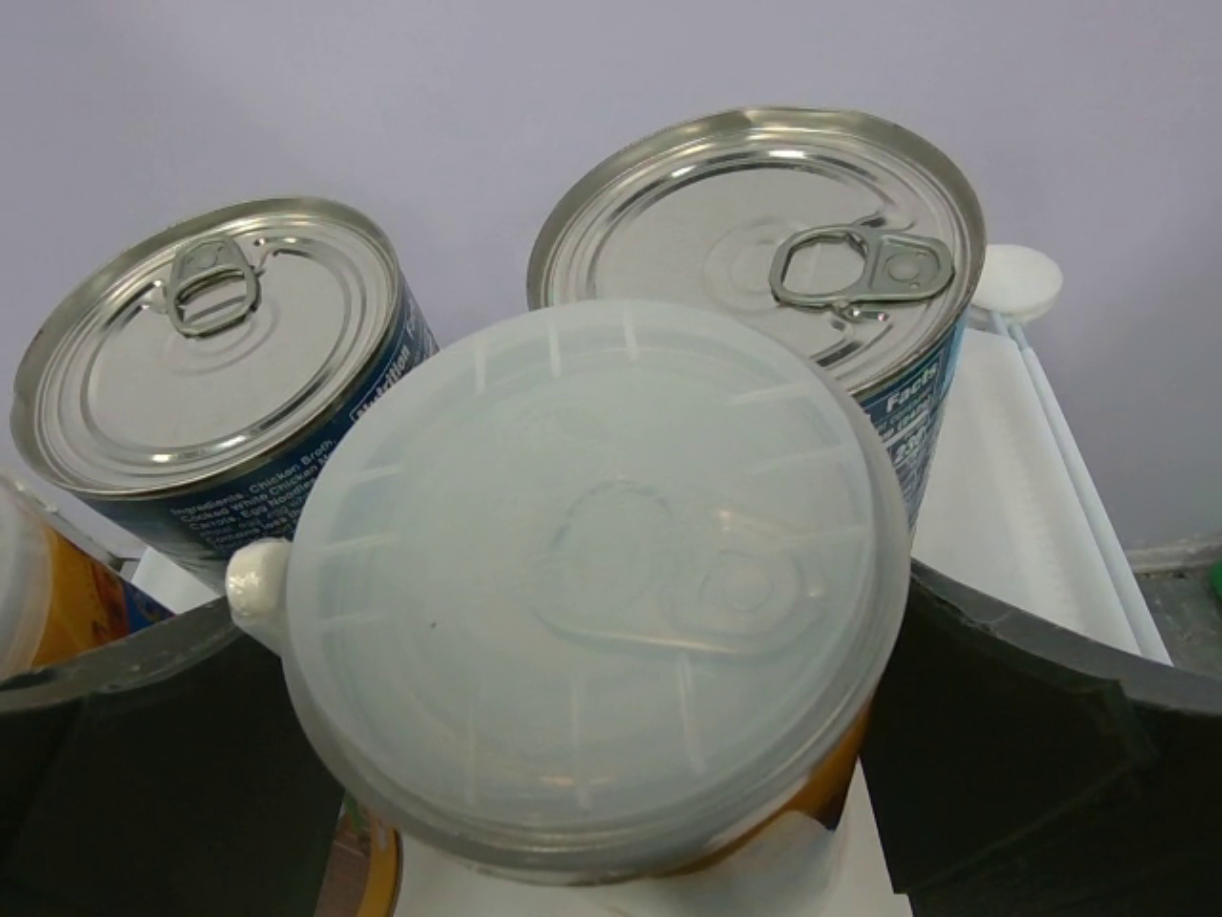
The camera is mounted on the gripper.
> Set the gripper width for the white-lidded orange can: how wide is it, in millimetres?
The true width of the white-lidded orange can is 64 mm.
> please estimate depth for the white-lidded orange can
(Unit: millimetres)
The white-lidded orange can has a depth from the camera of 79 mm.
